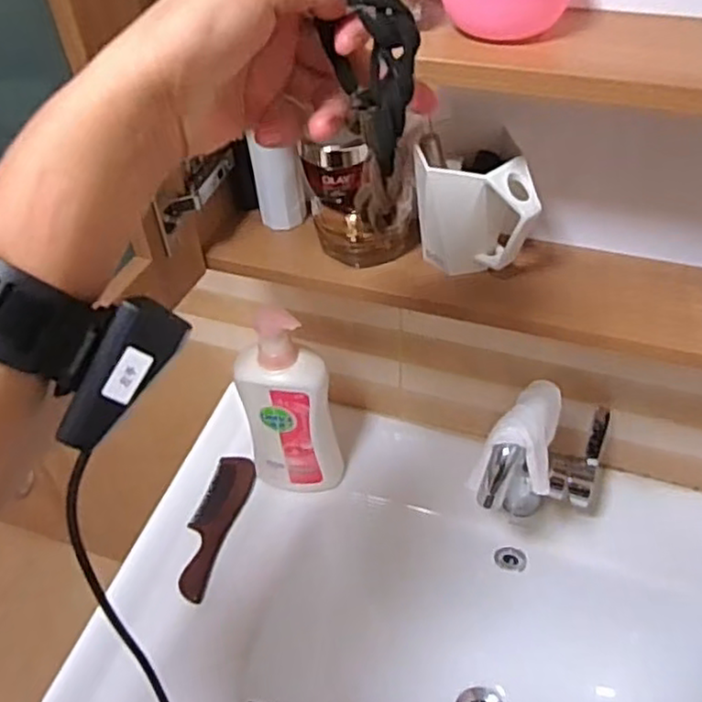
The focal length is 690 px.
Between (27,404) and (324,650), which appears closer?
(27,404)

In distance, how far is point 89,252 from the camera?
0.280 meters

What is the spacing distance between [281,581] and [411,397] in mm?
266

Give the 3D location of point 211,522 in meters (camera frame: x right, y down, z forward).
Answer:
(-0.166, 0.204, 0.817)

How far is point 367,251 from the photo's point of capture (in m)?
0.595

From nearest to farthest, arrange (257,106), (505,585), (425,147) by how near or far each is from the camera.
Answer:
1. (257,106)
2. (425,147)
3. (505,585)

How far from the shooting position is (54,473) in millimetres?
1407

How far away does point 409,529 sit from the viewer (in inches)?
34.37

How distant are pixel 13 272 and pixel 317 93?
0.161 metres

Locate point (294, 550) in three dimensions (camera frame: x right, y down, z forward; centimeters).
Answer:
(-6.6, 23.3, 80.5)

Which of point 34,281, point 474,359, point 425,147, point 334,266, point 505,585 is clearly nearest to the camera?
point 34,281

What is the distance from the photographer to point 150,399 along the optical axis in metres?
1.508

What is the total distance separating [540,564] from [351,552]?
232mm

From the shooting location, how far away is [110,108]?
0.853 ft

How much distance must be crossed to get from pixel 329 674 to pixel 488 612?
0.680ft

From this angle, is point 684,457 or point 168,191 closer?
point 168,191

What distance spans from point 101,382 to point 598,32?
38.0cm

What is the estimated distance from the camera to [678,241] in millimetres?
561

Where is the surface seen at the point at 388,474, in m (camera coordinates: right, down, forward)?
(0.047, 0.157, 0.876)

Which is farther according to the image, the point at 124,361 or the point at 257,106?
the point at 257,106

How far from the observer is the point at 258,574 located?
77.7 cm

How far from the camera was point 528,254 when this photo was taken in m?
0.599

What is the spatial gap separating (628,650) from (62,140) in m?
0.787
